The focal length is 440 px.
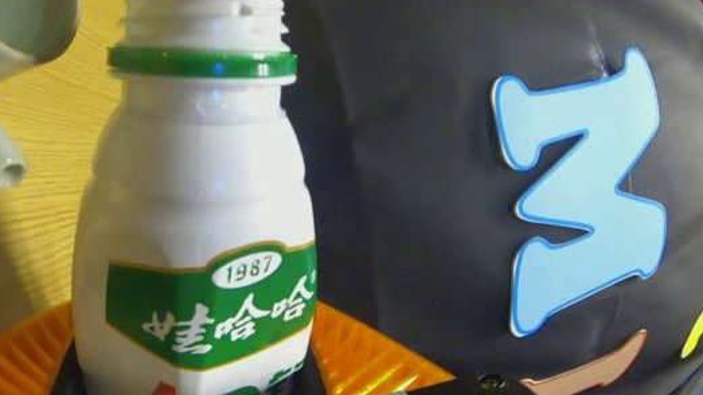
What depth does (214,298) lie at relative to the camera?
72mm

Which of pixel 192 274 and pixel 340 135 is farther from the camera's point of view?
pixel 340 135

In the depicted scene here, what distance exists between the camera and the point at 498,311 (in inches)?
20.40

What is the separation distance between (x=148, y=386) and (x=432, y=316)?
474mm

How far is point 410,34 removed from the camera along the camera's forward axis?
460mm

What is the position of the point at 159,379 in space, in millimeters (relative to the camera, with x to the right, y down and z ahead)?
(-34, 44, 75)

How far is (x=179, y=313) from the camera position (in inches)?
2.75

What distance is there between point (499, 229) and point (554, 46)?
0.253 m

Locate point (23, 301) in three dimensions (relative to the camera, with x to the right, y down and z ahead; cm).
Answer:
(-13.9, 6.3, 14.9)

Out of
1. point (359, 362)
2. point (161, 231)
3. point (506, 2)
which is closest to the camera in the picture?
point (161, 231)

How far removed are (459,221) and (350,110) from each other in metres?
0.191

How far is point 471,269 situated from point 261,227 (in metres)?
0.470

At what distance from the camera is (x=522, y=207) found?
19.56 inches

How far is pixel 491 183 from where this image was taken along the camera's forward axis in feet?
1.607

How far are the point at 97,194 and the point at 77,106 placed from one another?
7.77 inches

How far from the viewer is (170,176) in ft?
0.221

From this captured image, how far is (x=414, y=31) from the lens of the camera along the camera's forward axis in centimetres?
46.0

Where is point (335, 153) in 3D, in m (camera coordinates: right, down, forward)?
(-0.018, -0.054, 0.478)

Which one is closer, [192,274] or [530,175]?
[192,274]

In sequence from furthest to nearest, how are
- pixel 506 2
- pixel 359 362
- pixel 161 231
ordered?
1. pixel 506 2
2. pixel 359 362
3. pixel 161 231

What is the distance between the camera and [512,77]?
473mm

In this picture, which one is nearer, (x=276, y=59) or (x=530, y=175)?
(x=276, y=59)

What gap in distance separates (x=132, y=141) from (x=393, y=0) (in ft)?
1.521
